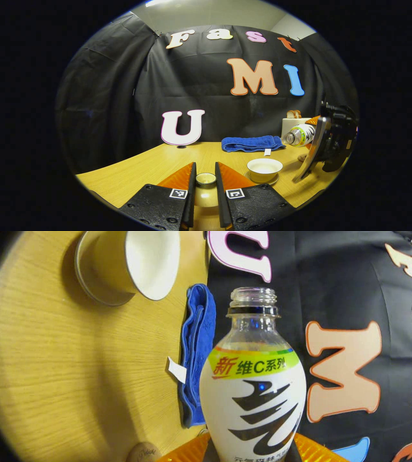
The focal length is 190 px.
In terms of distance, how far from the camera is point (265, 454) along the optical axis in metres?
0.085

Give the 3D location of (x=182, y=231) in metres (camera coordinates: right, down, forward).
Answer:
(-0.083, -0.325, 0.380)

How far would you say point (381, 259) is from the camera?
1.658 feet

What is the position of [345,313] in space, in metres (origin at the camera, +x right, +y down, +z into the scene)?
(0.516, -0.154, 0.542)

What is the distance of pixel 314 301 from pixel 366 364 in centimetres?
35.1

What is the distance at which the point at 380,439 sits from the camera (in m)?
0.412

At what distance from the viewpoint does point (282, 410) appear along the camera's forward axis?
78 millimetres

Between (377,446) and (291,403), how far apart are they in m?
0.866

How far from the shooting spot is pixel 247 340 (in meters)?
0.091

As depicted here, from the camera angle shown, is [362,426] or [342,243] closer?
[362,426]

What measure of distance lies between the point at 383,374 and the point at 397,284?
53.4 cm

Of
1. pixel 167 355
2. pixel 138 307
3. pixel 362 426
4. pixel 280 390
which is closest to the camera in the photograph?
pixel 280 390

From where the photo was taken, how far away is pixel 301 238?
24.39 inches

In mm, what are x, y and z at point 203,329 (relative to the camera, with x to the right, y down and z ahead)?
(-7, -50, 500)

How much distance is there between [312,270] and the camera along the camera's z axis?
1.997ft

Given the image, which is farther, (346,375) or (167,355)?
(346,375)

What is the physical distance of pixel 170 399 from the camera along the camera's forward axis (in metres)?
0.377

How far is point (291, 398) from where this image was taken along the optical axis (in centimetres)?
7.9

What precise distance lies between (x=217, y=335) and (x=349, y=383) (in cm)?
53.6

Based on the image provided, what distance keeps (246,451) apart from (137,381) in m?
0.220

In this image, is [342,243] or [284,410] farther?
[342,243]

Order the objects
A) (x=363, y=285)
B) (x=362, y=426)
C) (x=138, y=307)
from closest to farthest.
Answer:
(x=138, y=307)
(x=362, y=426)
(x=363, y=285)

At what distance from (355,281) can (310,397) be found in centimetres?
59.1
